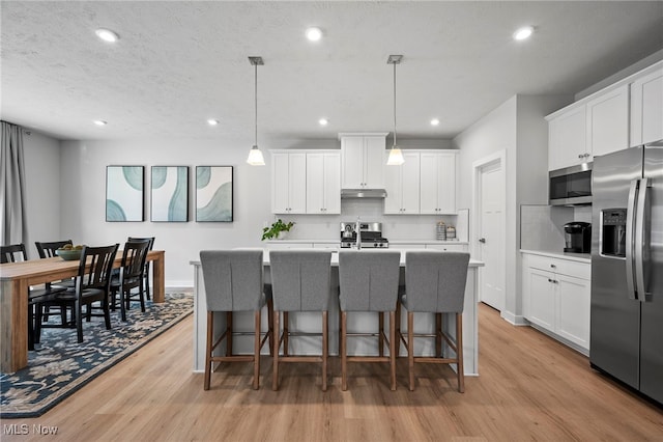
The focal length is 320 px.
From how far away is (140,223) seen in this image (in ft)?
19.1

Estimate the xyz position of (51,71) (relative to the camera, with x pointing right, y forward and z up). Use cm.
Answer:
(-281, 316, 150)

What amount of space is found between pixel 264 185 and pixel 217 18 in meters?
3.59

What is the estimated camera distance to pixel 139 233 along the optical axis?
19.2 feet

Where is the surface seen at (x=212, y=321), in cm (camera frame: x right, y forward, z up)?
(-90, 239, -76)

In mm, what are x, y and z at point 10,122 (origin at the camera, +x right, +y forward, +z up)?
(-4927, 4848, 1504)

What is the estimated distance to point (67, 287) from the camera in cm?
332

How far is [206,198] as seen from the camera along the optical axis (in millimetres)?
5762

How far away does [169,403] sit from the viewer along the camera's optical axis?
2117mm

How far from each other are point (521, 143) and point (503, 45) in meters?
1.42

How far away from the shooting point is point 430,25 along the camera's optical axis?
2365mm

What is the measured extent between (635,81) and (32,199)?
8.09 m

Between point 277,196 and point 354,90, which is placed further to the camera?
point 277,196

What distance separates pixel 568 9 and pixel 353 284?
2434 mm

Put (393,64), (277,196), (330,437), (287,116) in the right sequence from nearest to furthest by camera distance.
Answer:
(330,437), (393,64), (287,116), (277,196)

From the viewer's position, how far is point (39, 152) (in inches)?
215

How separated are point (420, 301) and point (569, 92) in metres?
3.27

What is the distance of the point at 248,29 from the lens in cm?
244

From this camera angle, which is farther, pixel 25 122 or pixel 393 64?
pixel 25 122

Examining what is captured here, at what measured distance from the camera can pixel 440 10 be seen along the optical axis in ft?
7.22

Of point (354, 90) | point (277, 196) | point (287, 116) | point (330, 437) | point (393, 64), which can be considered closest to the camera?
point (330, 437)

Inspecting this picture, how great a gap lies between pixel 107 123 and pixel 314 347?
474 centimetres

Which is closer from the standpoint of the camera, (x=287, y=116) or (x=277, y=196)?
(x=287, y=116)
